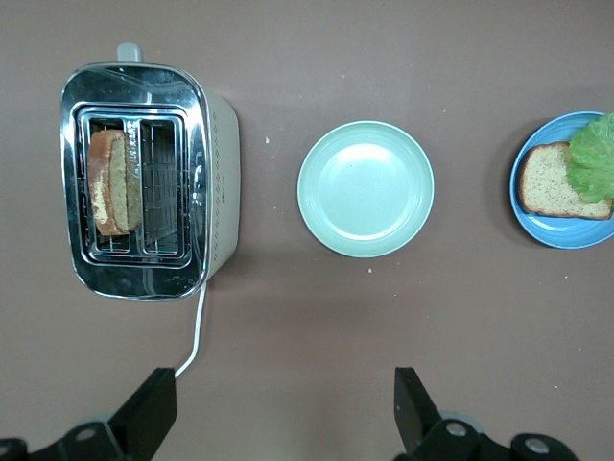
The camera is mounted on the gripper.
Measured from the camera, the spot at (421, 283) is 23.3 in away.
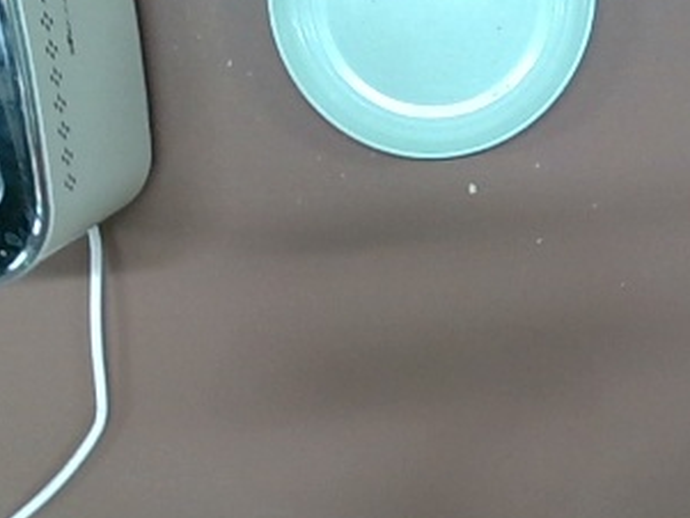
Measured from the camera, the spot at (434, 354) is 24.8 in away.
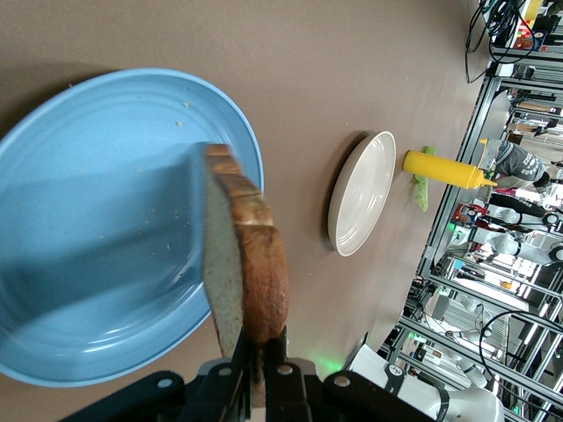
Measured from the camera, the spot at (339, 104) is 16.4 in away.
